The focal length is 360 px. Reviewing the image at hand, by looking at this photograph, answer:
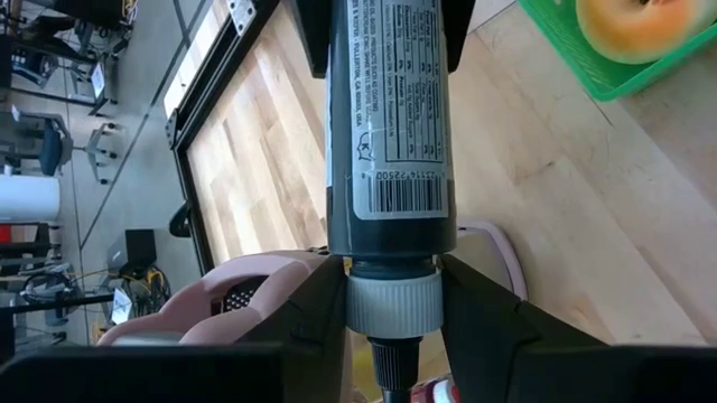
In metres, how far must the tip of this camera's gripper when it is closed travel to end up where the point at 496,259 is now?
0.188

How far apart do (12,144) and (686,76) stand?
472.9 centimetres

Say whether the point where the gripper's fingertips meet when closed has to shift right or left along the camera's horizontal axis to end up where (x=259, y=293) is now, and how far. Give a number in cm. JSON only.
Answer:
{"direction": "left", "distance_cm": 5.0}

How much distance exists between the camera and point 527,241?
11.32 inches

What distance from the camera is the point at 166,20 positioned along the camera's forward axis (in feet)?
10.164

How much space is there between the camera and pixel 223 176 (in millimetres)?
618

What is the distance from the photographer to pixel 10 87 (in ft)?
11.371

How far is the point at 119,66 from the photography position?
3920mm

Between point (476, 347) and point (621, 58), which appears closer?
point (476, 347)

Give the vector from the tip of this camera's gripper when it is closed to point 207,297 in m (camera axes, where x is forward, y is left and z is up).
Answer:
(0.101, 0.100, -0.035)

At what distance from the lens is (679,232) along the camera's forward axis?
0.743 ft

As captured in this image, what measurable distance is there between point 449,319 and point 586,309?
224 mm

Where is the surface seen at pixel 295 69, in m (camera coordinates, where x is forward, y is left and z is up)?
(0.498, 0.092, 0.186)

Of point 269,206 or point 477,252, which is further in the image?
point 269,206

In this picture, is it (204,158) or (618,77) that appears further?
(204,158)

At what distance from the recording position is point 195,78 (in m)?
0.666

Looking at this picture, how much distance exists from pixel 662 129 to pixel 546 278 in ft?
0.415

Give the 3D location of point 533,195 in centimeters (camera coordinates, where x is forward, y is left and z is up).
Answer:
(28.6, -13.6, 0.8)

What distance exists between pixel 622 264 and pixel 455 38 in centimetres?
22.8

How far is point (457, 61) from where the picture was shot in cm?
10.2

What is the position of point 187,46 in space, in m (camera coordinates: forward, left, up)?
(2.805, 1.359, 1.236)

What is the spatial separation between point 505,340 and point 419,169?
0.039 meters

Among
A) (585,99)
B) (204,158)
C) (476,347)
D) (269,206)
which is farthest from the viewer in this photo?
(204,158)

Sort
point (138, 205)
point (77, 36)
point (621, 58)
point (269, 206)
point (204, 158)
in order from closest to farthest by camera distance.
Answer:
point (621, 58), point (269, 206), point (204, 158), point (138, 205), point (77, 36)

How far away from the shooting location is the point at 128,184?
3.571 metres

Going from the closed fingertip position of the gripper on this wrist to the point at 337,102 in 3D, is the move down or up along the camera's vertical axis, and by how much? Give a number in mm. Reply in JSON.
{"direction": "up", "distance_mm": 44}

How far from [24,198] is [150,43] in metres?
3.386
